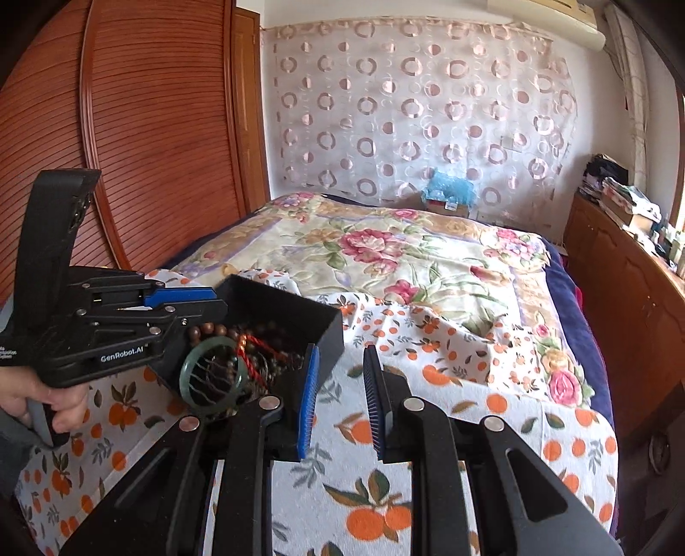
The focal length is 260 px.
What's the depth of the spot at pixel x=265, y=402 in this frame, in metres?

Approximately 0.078 m.

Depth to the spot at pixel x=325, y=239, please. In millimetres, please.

About 1060 mm.

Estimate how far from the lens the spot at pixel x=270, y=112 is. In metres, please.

The depth is 1.769 m.

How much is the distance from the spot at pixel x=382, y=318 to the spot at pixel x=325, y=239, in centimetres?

Approximately 51.8 cm.

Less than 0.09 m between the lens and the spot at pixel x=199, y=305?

No

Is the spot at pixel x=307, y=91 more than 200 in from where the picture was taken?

No

